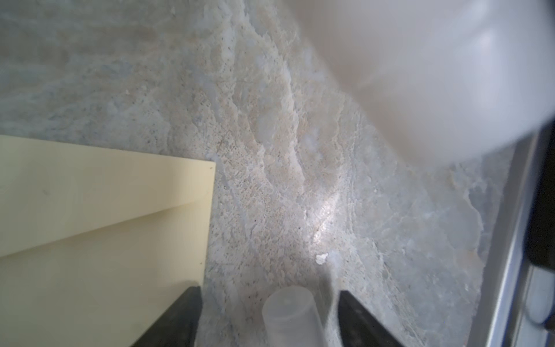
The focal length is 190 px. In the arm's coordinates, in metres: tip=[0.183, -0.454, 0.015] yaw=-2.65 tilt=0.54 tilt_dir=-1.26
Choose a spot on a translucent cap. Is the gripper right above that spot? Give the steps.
Translucent cap: at (288, 313)
Where the gripper would land: (264, 287)
Offset right in the picture ≈ 0.012 m
Offset up in the picture ≈ -0.010 m
Picture right, in the arm's axes = (cos(yaw), sin(yaw)) = (cos(-2.65), sin(-2.65)) = (-0.882, -0.472)
Picture up, in the arm's axes = (-sin(yaw), cos(yaw)) = (0.472, -0.882)
Move = offset right * picture right + offset up * picture up = 0.012 * (-0.882, -0.472) + (-0.010) * (0.472, -0.882) = (-0.015, 0.003) m
New position = tip + move = (0.183, -0.454) + (-0.015, 0.003) = (0.168, -0.451) m
Distance to move = sqrt((-0.015)^2 + 0.003^2) = 0.015 m
Lined up (within 0.02 m)? 0.015 < 0.02, so yes
